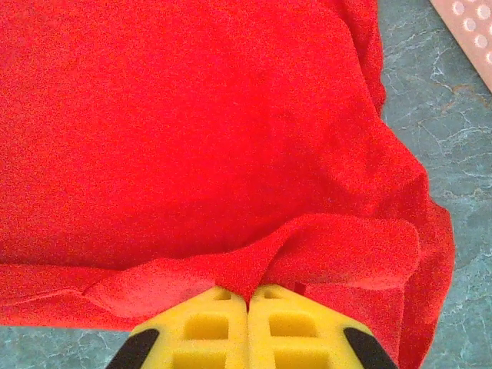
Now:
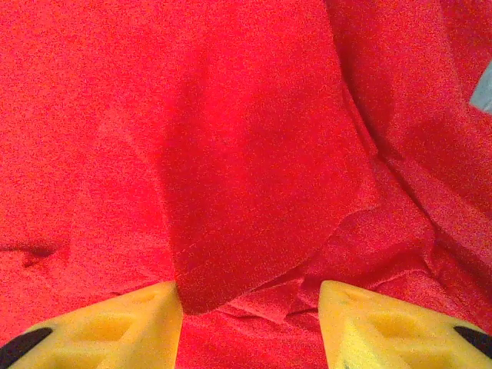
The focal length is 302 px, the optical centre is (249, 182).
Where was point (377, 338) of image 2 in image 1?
on the gripper
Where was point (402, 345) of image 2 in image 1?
on the gripper
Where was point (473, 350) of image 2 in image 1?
on the gripper
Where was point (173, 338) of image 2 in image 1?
on the gripper
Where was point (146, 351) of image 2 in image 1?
on the gripper
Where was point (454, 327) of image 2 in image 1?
on the gripper
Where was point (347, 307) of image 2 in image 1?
on the gripper
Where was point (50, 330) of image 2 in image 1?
on the gripper
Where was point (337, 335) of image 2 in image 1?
on the gripper
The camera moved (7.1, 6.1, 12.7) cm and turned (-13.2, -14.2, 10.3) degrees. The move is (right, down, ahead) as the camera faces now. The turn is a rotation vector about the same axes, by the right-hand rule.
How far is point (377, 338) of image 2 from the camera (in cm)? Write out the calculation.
Same point in image 1: it moves with the camera, so can't triangulate
Depth by eye ≈ 6.0 cm
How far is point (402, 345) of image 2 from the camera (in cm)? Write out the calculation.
Same point in image 1: it moves with the camera, so can't triangulate
Depth by eye ≈ 5.8 cm
